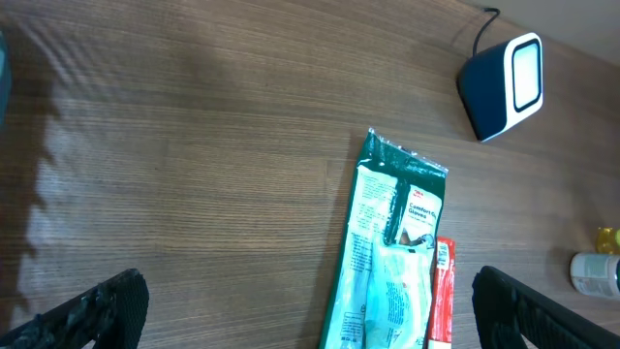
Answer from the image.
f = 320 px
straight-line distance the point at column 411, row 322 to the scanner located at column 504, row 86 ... 31 cm
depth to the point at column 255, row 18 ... 34 cm
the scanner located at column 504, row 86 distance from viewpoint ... 39 cm
